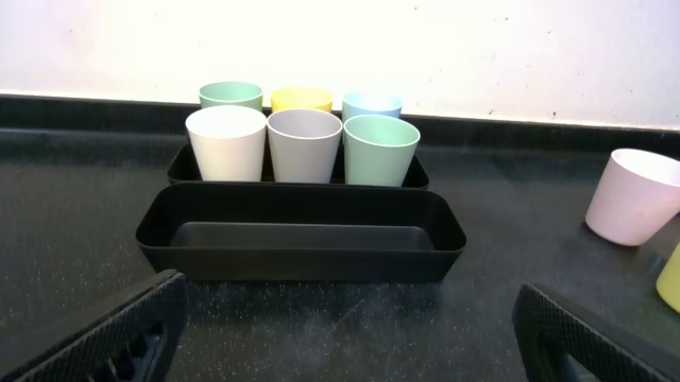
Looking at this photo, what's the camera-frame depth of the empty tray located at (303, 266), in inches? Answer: 11.0 in
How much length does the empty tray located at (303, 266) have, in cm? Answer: 27.2 cm
